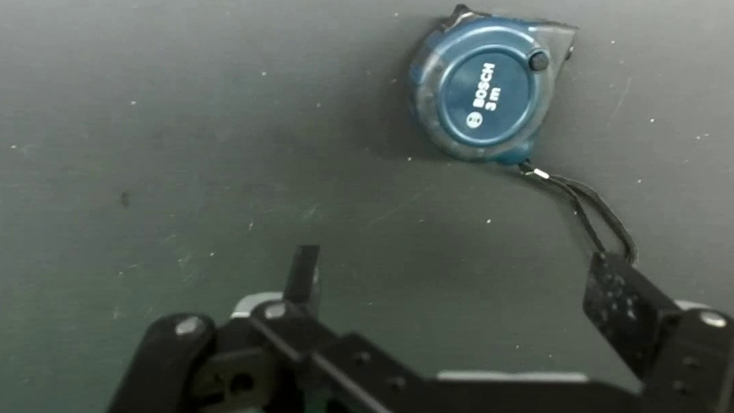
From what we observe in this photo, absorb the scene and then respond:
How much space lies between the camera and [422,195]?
263mm

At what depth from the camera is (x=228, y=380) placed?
11.2 cm

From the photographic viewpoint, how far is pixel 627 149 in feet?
0.824

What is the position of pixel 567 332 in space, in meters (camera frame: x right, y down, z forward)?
(0.121, 0.076, 0.299)

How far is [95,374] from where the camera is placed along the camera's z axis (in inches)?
12.30

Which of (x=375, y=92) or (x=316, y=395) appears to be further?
(x=375, y=92)

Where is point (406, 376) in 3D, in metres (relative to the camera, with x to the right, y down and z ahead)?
(0.007, 0.030, 0.088)

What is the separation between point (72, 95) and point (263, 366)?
0.196m

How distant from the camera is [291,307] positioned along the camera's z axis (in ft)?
0.381

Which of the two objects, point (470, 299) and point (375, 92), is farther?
point (470, 299)

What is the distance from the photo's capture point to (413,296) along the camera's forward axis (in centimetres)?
28.9

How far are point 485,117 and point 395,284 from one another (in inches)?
4.58

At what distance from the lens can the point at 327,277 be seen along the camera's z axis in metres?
0.284

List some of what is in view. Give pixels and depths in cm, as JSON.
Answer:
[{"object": "measuring tape", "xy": [486, 93], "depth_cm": 20.7}]

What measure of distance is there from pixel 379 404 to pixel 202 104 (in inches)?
7.84

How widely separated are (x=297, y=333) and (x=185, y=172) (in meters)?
0.176

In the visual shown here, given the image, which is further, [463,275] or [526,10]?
[463,275]

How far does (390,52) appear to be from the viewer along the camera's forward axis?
0.233 metres
